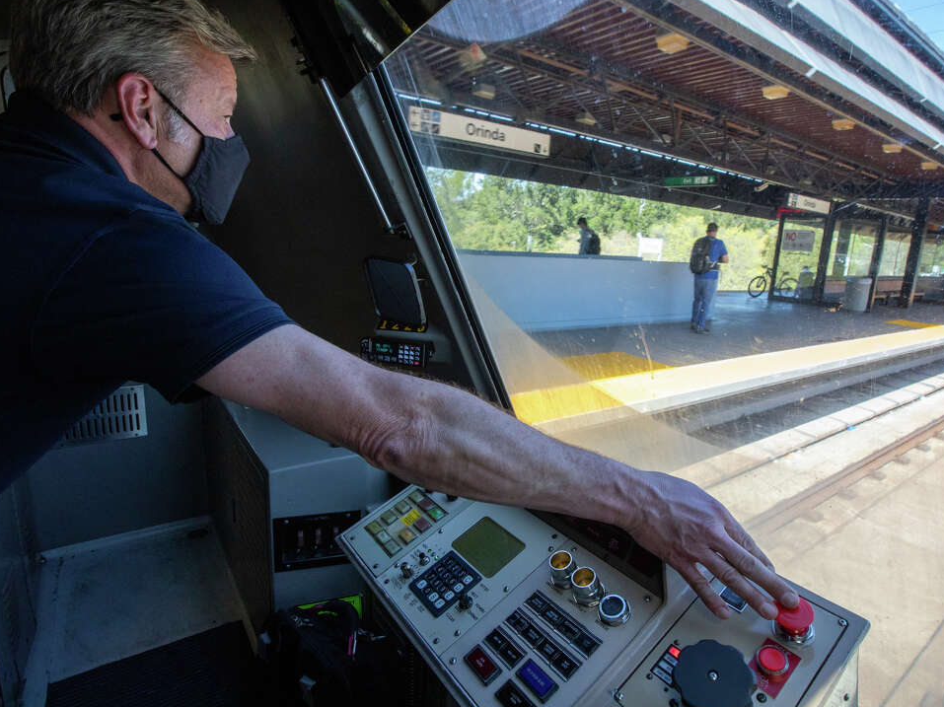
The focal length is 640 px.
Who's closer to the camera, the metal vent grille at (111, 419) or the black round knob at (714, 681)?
The black round knob.
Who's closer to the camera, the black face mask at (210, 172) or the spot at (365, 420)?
The spot at (365, 420).
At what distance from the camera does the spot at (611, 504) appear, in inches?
22.4 inches.
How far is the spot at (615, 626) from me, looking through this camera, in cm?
61.7 centimeters.
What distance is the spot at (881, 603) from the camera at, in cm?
67.0 centimeters.
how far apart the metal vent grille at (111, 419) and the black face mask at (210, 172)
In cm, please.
78.1 centimeters.
